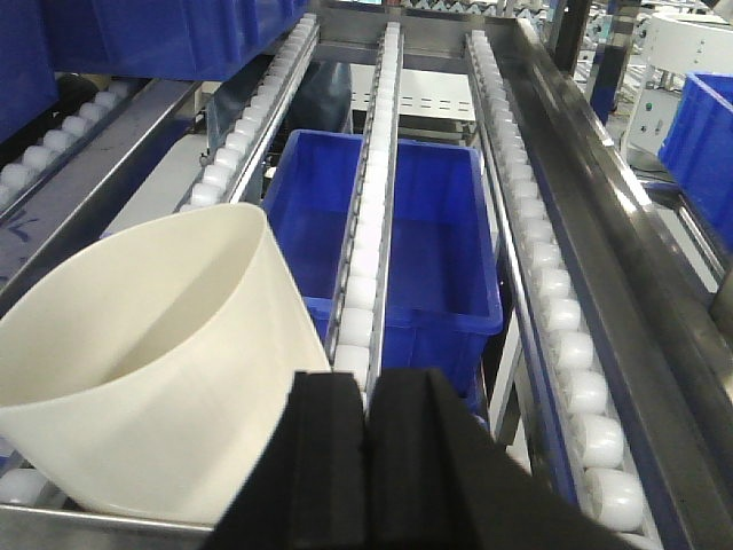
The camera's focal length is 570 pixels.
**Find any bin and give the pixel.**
(x=162, y=367)

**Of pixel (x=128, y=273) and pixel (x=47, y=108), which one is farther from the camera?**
pixel (x=47, y=108)

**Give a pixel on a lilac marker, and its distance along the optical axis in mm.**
can't see any lilac marker

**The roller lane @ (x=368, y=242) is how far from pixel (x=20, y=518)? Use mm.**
276 mm

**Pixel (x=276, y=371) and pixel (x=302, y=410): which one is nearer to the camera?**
pixel (x=302, y=410)

